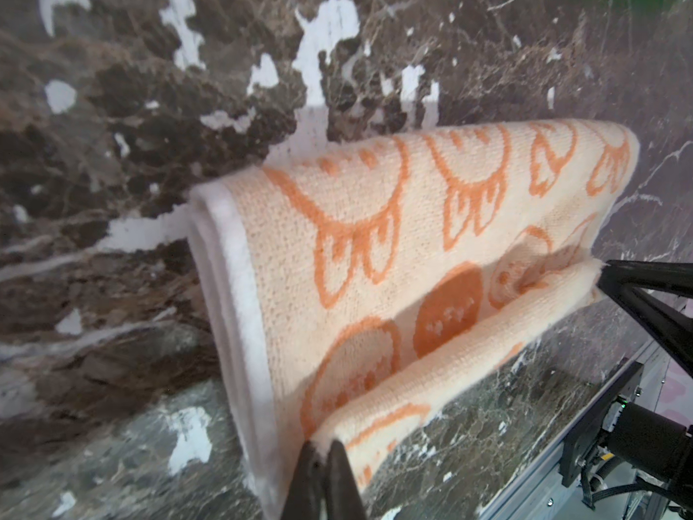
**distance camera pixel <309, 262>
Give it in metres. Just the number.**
0.092

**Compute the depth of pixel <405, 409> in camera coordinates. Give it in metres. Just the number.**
0.115

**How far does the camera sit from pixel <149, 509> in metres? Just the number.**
0.103

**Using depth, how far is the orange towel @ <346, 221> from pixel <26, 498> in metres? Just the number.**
0.114

